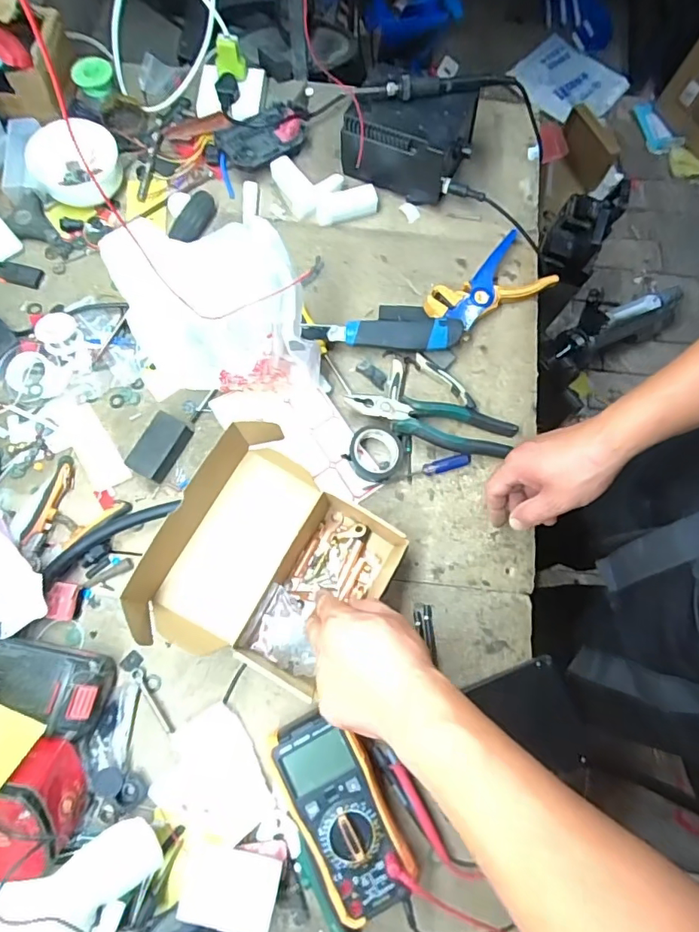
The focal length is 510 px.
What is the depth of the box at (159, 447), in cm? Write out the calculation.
Edges: (178, 419), (140, 476)
Physical size parallel to the image plane ≈ 7.8 cm
Apparent size = √((178 − 140)² + (476 − 419)²) = 69 px
Depth = focal length × physical size ÷ apparent size = 510 × 7.8 ÷ 69 = 57.7 cm
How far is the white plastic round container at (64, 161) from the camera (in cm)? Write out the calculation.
Edges: (25, 165), (121, 165)
Physical size parallel to the image plane ≈ 12.3 cm
Apparent size = 121 − 25 = 96 px
Depth = focal length × physical size ÷ apparent size = 510 × 12.3 ÷ 96 = 65.3 cm
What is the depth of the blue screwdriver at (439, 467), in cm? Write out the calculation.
Edges: (407, 476), (471, 457)
Physical size parallel to the image plane ≈ 7.7 cm
Apparent size = √((471 − 407)² + (476 − 457)²) = 67 px
Depth = focal length × physical size ÷ apparent size = 510 × 7.7 ÷ 67 = 58.6 cm
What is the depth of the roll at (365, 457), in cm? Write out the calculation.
Edges: (374, 425), (374, 483)
Physical size parallel to the image plane ≈ 6.6 cm
Apparent size = 483 − 425 = 58 px
Depth = focal length × physical size ÷ apparent size = 510 × 6.6 ÷ 58 = 58.0 cm
